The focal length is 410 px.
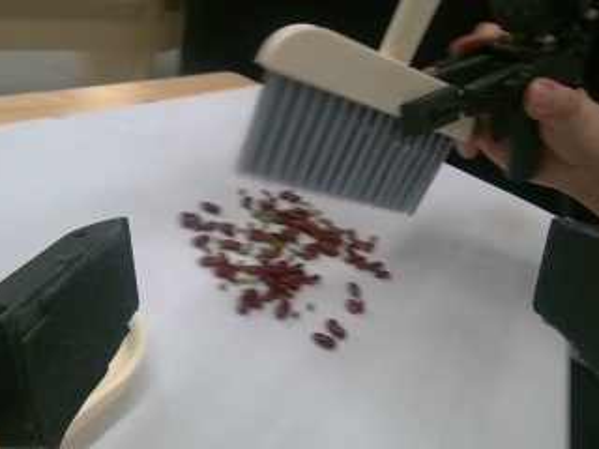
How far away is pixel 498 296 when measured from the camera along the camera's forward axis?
0.36 m

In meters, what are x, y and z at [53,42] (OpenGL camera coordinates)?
(-0.887, 0.658, -1.436)

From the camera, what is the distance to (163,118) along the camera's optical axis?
0.46m

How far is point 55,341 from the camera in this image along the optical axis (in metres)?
0.06

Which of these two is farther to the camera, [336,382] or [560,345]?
[560,345]

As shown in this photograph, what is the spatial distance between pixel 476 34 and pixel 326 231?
0.642ft

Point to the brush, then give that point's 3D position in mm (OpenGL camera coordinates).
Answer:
(345, 120), at (29, 67, -261)

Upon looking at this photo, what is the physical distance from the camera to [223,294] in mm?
274

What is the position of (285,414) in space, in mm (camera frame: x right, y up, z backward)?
(-8, -103, -219)

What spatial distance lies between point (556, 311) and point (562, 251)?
13mm

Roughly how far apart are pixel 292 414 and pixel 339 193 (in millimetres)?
145

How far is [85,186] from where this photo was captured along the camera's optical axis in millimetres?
325

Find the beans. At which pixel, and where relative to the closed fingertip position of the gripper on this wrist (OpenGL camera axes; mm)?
[285, 257], offset (-19, -24, -213)

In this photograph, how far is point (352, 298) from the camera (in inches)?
12.16

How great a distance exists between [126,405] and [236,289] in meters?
0.10

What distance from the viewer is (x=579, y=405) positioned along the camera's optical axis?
0.938 ft

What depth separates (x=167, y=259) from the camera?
28.6cm

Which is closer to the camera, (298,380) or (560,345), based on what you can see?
(298,380)

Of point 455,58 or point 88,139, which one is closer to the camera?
point 455,58
